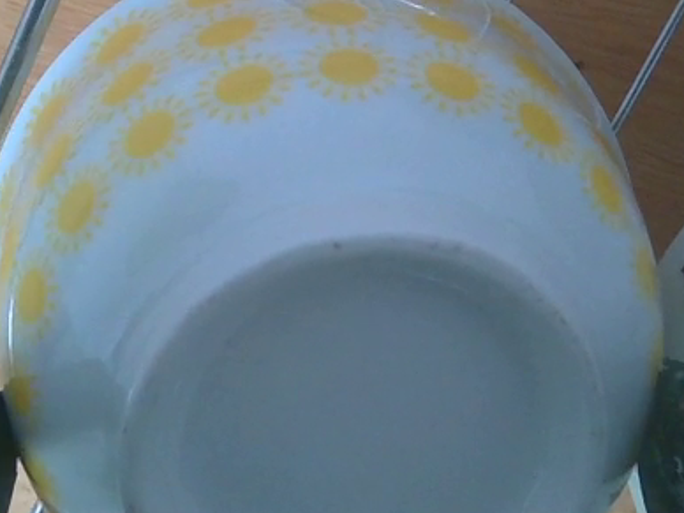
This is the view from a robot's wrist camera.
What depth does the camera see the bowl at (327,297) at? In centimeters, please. 7.1 centimeters
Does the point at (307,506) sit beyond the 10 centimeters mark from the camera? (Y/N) N
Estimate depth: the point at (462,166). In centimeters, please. 7.4 centimeters
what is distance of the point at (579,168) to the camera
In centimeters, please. 8.3 centimeters
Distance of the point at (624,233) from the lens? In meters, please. 0.086 meters
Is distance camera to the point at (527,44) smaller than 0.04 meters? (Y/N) N
